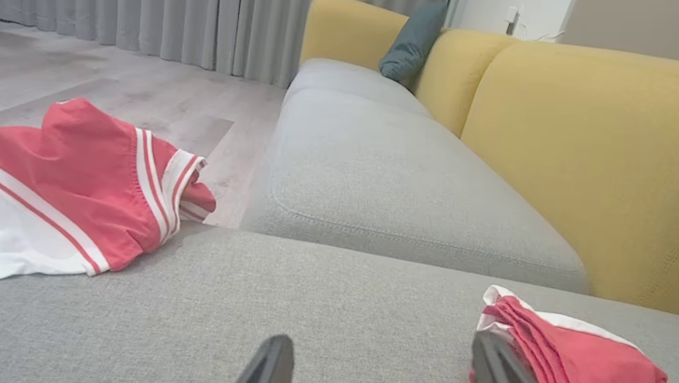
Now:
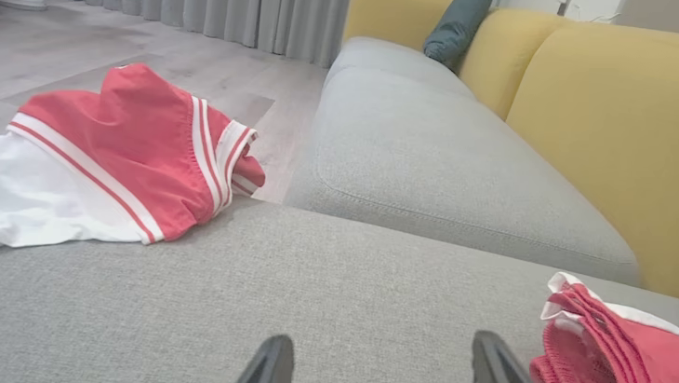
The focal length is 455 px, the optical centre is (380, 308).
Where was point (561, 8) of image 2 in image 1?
[509, 28]
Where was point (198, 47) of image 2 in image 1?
[155, 70]
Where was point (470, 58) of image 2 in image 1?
[424, 77]
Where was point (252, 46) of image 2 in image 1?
[211, 68]
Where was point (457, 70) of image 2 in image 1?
[413, 89]
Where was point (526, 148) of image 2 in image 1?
[479, 163]
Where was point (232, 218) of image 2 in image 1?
[180, 245]
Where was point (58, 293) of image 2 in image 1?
[0, 328]
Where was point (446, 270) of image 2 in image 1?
[393, 287]
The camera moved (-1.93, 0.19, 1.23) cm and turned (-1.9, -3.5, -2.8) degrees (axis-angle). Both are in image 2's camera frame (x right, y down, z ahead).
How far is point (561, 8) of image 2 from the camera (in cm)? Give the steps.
In image 1: (509, 28)
Lens distortion: small
Corrected for the turn = (509, 28) rotated by (1.9, 3.5, 2.8) degrees = (557, 8)
Parallax in x = 557 - 561 = -4 px, too small to triangulate
Depth by eye ≈ 205.8 cm
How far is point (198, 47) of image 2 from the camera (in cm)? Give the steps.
In image 1: (155, 70)
Lens distortion: small
Corrected for the turn = (155, 70) rotated by (1.9, 3.5, 2.8) degrees = (197, 47)
Parallax in x = 197 - 198 = -1 px, too small to triangulate
Depth by eye ≈ 290.2 cm
